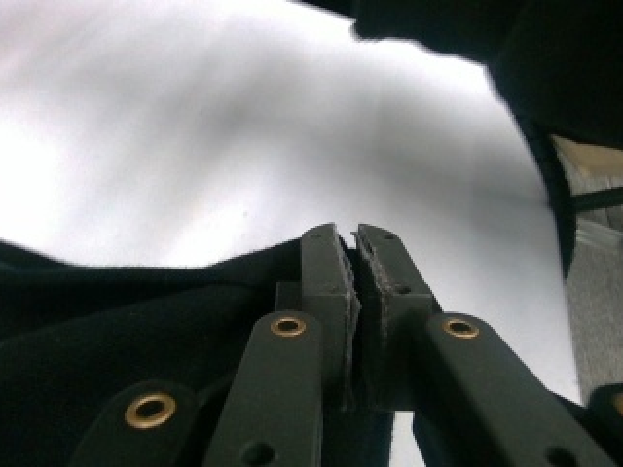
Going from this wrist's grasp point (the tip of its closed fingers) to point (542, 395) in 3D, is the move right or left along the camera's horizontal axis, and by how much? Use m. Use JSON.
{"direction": "right", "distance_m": 0.021}

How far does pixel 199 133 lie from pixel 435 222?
115 mm

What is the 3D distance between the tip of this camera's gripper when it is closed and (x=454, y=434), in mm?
59

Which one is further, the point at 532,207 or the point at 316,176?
the point at 532,207

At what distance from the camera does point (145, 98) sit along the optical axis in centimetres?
19.6

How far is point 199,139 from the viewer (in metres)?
0.189

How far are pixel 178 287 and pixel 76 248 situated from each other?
4.5 cm

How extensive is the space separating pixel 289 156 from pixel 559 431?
6.38 inches

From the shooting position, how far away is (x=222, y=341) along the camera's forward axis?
0.394ft

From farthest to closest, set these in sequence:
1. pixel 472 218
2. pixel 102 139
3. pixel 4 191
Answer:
pixel 472 218, pixel 102 139, pixel 4 191

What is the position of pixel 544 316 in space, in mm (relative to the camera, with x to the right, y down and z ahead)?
(97, 35, 177)

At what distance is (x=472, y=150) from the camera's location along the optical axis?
0.231 metres

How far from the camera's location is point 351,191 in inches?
7.56

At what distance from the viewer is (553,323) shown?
17.5cm

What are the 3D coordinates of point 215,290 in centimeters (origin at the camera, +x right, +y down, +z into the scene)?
(-3.0, 1.8, 13.1)

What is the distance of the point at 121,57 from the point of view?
8.22 inches

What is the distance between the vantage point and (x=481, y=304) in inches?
6.79

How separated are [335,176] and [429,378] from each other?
0.137 meters

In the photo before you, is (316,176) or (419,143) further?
(419,143)

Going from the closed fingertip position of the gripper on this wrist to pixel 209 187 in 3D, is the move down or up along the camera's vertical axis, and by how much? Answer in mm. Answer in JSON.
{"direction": "up", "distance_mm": 25}

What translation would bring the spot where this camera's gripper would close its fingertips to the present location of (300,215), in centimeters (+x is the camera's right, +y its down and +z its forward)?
(-1.4, -1.4, 6.5)

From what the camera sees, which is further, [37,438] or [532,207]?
[532,207]

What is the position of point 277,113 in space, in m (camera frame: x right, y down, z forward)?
(-0.017, -0.060, 0.211)

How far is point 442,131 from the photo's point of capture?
23.5cm

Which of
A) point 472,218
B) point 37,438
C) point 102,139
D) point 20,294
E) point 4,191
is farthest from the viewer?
point 472,218

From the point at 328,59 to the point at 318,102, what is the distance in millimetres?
43

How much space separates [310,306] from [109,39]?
0.670ft
